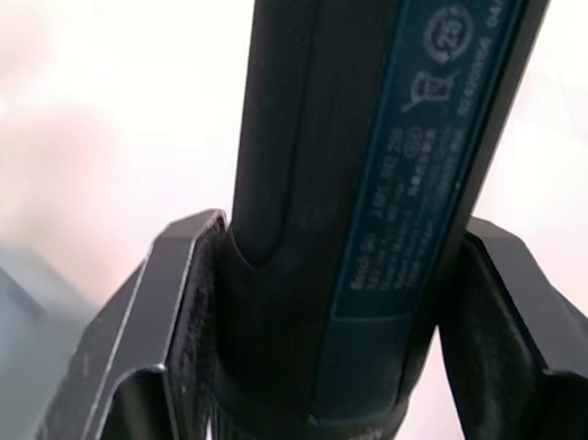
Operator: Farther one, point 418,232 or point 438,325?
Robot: point 438,325
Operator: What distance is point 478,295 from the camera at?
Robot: approx. 7.1 centimeters
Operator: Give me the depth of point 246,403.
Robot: approx. 8.2 centimeters
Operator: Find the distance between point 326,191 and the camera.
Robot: approx. 6.1 centimeters
